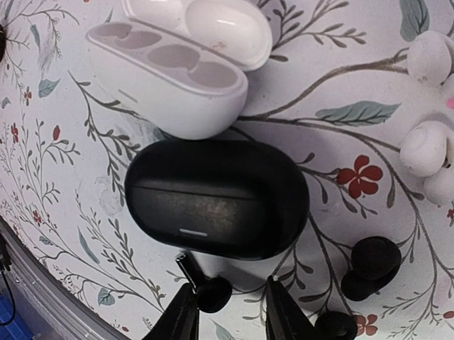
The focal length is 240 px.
Determine whether the tiny black earbud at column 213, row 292 is down or up from the black case at column 229, row 198 in the image. Answer in JSON.
Answer:
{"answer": "down"}
Is the black case at column 229, row 198 broader than 70 millimetres? Answer in JSON.
Answer:
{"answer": false}
